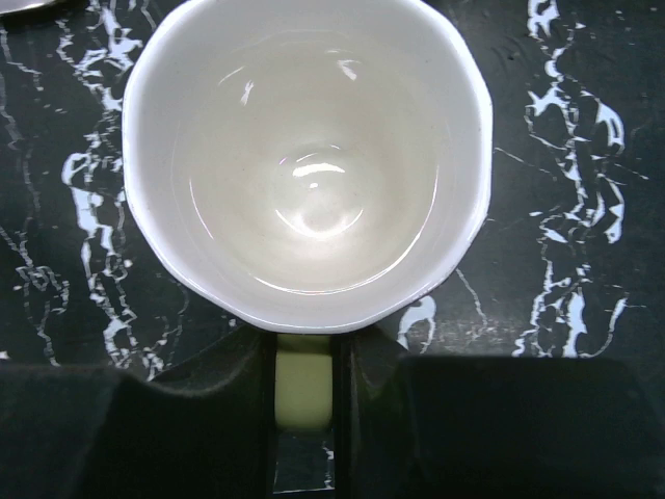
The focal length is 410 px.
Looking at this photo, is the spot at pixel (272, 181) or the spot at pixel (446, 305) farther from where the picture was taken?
spot at pixel (446, 305)
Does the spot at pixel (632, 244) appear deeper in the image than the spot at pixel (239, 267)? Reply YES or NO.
YES.
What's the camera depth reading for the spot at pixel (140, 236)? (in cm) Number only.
24.4
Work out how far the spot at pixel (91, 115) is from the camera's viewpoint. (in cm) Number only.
24.5
